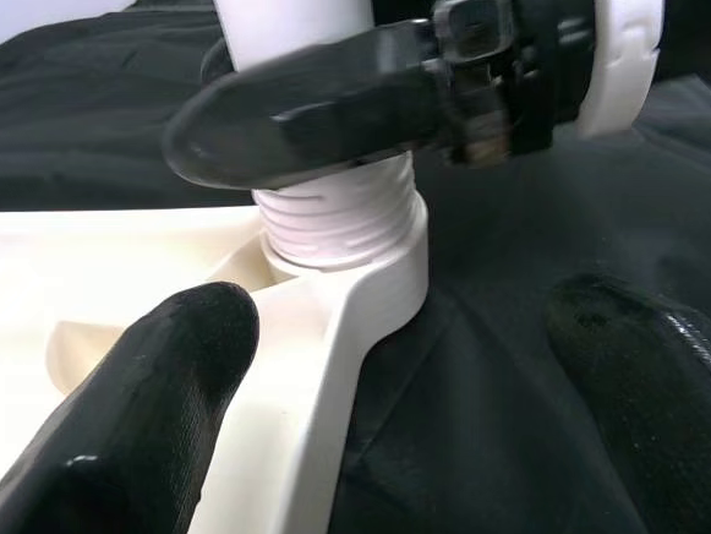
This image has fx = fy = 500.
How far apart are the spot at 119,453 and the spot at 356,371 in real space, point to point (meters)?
~0.110 m

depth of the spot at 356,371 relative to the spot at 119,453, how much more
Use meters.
~0.105 m

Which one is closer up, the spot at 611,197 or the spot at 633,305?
the spot at 633,305

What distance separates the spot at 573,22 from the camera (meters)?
~0.098 m

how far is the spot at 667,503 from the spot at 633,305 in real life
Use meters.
~0.028 m

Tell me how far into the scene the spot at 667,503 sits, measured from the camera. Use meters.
~0.063 m

